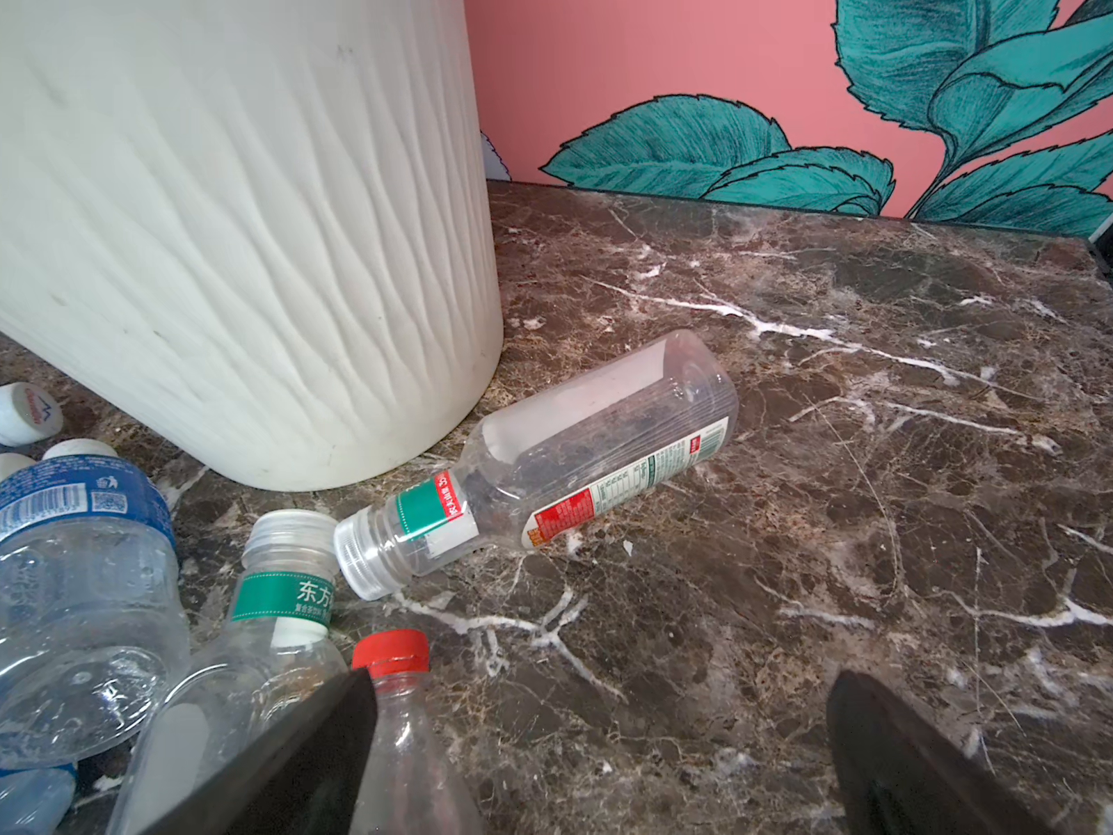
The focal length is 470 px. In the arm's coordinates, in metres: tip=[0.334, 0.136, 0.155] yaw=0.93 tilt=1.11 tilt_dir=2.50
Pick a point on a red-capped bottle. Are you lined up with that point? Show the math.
Red-capped bottle: at (391, 651)
Spot straight below the gripper: (595, 756)
Error right in the picture ≈ -0.082 m
Error up in the picture ≈ 0.031 m
Picture right, in the arm's axes = (cos(yaw), sin(yaw)) = (cos(0.93), sin(0.93)) = (0.598, 0.802)
Picture up, in the arm's axes = (-sin(yaw), cos(yaw)) = (-0.802, 0.598)
Move = error right × picture right + error up × picture up = -0.082 × (0.598, 0.802) + 0.031 × (-0.802, 0.598) = (-0.074, -0.047) m
Goal = tip + move = (0.334, 0.136) + (-0.074, -0.047) = (0.260, 0.089) m
Distance to move = √((-0.074)² + (-0.047)²) = 0.088 m
Lined up (within 0.02 m)? 0.088 ≥ 0.02, so no
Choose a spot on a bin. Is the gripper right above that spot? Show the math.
Bin: at (225, 216)
Spot straight below the gripper: (595, 756)
Error right in the picture ≈ -0.113 m
Error up in the picture ≈ 0.123 m
Picture right, in the arm's axes = (cos(yaw), sin(yaw)) = (cos(0.93), sin(0.93)) = (0.598, 0.802)
Picture up, in the arm's axes = (-sin(yaw), cos(yaw)) = (-0.802, 0.598)
Move = error right × picture right + error up × picture up = -0.113 × (0.598, 0.802) + 0.123 × (-0.802, 0.598) = (-0.166, -0.017) m
Goal = tip + move = (0.334, 0.136) + (-0.166, -0.017) = (0.168, 0.119) m
Distance to move = √((-0.166)² + (-0.017)²) = 0.167 m
Lined up (within 0.02 m)? 0.167 ≥ 0.02, so no
